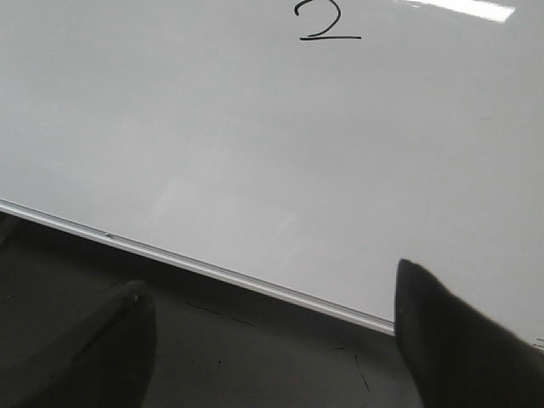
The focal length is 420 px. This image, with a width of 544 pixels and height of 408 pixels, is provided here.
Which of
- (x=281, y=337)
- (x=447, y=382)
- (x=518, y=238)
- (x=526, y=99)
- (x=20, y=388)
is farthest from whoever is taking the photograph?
(x=281, y=337)

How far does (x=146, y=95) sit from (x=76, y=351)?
408mm

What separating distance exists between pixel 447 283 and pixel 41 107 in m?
0.495

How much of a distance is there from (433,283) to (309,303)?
40.7cm

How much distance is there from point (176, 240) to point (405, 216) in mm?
270

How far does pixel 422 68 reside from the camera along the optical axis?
0.381 m

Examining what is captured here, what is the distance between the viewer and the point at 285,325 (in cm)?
121.0

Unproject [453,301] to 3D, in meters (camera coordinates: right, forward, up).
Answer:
(0.042, 0.095, -0.024)

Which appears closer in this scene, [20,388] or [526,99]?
[20,388]

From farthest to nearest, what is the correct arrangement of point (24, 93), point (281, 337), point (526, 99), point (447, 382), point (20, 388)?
point (281, 337), point (24, 93), point (526, 99), point (447, 382), point (20, 388)

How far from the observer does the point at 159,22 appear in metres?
0.420

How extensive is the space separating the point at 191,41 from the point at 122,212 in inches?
8.86

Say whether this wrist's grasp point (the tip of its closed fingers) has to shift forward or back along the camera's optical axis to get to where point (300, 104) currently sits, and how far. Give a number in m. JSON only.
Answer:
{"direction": "forward", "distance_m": 0.301}

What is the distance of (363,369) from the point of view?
116.4cm

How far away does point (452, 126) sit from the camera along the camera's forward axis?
1.287 ft

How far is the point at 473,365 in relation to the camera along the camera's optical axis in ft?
0.253

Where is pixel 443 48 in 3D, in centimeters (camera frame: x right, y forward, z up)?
(15.3, 37.1, 12.8)

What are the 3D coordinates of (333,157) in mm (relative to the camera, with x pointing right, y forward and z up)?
(66, 429, 38)

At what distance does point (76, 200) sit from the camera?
52.7 cm

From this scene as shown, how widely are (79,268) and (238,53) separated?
42.56 inches

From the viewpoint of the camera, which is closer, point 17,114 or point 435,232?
point 435,232

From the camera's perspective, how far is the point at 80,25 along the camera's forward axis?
44.0cm

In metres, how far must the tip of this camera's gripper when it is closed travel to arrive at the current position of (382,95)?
0.324

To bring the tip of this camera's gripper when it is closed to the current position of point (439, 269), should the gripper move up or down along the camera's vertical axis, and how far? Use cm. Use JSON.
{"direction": "down", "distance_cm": 4.7}

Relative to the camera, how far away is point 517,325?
0.450 meters

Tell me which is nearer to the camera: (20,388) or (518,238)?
(20,388)

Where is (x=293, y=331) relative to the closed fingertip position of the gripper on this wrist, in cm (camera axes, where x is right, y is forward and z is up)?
(6.6, 108.4, -36.2)
